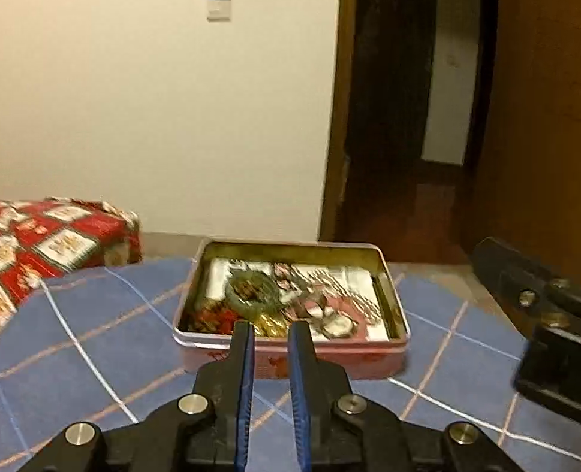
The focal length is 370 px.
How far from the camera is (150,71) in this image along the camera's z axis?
48.43 inches

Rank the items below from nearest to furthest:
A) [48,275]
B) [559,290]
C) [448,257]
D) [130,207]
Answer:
[559,290] < [48,275] < [130,207] < [448,257]

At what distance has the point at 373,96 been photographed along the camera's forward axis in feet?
9.174

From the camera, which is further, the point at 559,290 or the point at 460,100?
the point at 460,100

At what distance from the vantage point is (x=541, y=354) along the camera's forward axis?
0.069 m

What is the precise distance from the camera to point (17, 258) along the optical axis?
40.0 cm

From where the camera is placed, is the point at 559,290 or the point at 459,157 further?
the point at 459,157

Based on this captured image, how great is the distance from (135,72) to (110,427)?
4.407 ft

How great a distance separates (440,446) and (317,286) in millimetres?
338

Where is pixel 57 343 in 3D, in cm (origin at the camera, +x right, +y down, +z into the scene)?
(-21.9, 10.3, 28.8)

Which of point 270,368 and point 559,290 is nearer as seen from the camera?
point 559,290

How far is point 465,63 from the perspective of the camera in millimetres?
2651

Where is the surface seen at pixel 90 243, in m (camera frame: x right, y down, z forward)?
(-0.293, 0.011, 0.487)

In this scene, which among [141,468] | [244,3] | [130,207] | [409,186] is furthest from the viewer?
[409,186]

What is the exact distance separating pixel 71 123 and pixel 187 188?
585 millimetres

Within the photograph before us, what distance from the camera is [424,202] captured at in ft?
8.057

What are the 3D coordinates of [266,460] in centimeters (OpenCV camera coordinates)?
(-1.5, 15.8, 22.6)

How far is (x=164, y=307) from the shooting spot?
363 millimetres

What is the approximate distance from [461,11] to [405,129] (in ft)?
3.958

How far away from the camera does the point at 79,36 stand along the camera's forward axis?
113.2 centimetres

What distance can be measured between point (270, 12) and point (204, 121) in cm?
48.5

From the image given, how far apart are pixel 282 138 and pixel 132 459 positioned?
54.54 inches

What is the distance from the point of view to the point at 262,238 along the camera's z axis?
5.163ft
